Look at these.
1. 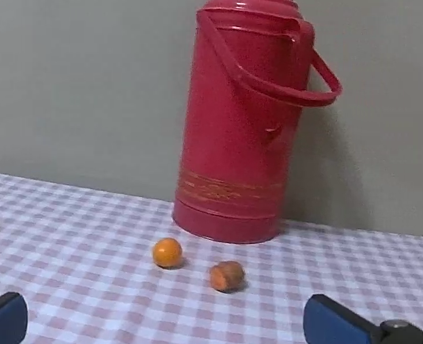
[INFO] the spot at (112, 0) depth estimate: 64 cm
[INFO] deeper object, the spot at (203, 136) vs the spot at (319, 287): The spot at (203, 136)
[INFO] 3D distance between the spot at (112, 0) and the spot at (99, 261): 42 cm
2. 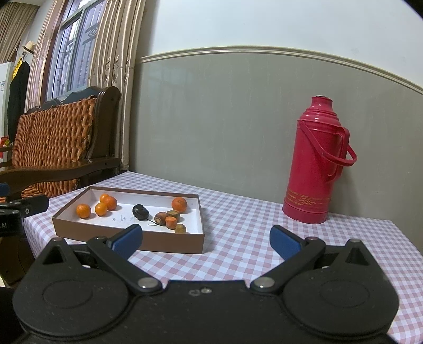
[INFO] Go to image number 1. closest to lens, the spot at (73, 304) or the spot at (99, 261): The spot at (73, 304)
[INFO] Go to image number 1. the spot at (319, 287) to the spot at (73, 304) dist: 26 cm
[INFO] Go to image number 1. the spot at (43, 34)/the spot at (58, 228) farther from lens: The spot at (43, 34)
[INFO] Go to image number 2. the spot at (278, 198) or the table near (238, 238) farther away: The spot at (278, 198)
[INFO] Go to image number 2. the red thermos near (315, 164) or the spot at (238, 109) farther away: The spot at (238, 109)
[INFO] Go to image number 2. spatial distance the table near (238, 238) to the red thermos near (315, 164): 29 cm
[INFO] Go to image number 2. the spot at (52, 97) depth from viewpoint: 144 cm
